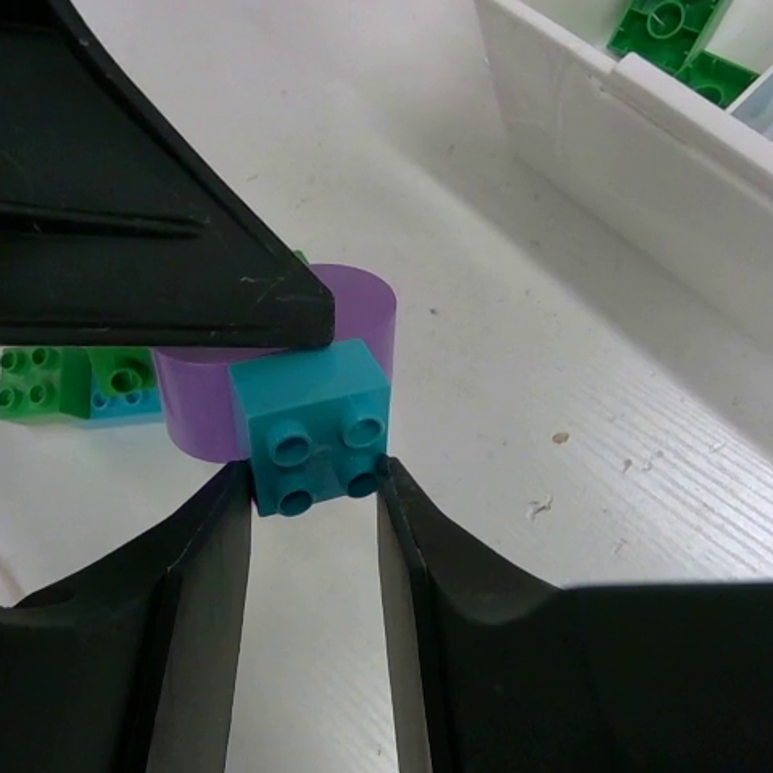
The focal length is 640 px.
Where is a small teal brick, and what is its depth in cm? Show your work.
Position in the image: (311, 409)
Edge pixels: (242, 443), (389, 414)
Size in pixels = √((389 − 242)² + (443 − 414)²) = 150 px
Physical size ≈ 3.1 cm
Distance from the camera = focal length × physical size ÷ size in pixels = 640 × 3.1 ÷ 150 = 13.2 cm
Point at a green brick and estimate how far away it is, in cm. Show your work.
Position in the image: (42, 379)
Edge pixels: (0, 386), (89, 386)
Size in pixels = 89 − 0 = 89 px
Physical size ≈ 3.5 cm
Distance from the camera = focal length × physical size ÷ size in pixels = 640 × 3.5 ÷ 89 = 25.2 cm
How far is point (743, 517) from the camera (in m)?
0.21
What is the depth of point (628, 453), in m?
0.23
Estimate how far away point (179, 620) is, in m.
0.07
